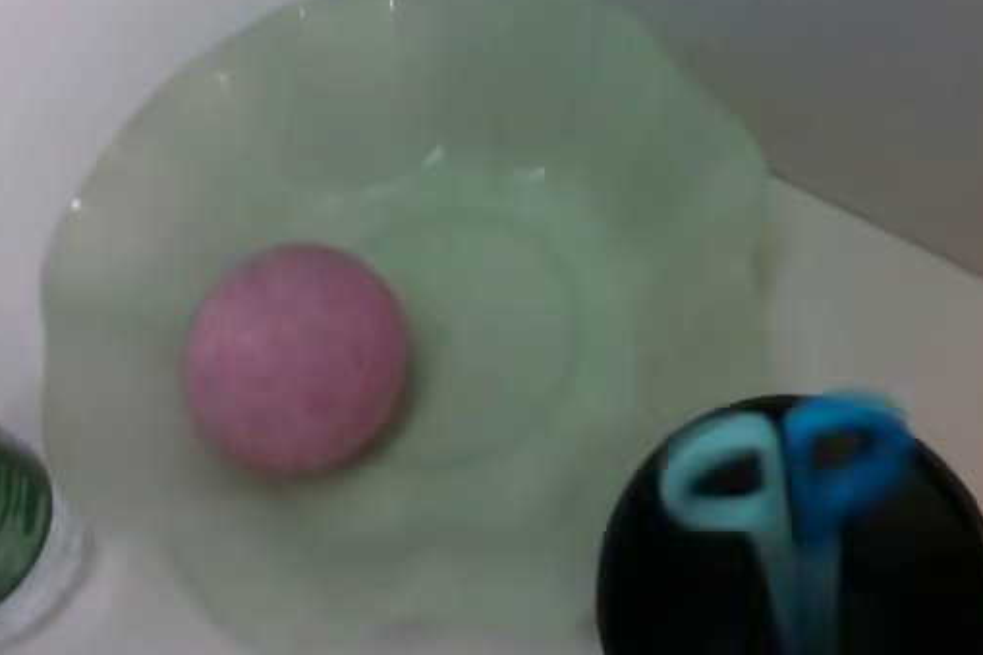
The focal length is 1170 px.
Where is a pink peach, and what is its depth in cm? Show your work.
Pixel: (294, 356)
Edge pixels: (214, 442), (378, 278)
Size in the image = √((378 - 214)² + (442 - 278)²) = 232 px
Actual size ≈ 6.4 cm
Depth = focal length × actual size / size in the image = 1170 × 6.4 / 232 = 32.3 cm
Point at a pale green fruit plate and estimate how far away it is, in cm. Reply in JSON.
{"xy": [628, 113], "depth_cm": 37.9}
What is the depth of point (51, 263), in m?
0.349
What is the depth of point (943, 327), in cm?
37.7
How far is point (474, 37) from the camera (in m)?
0.395
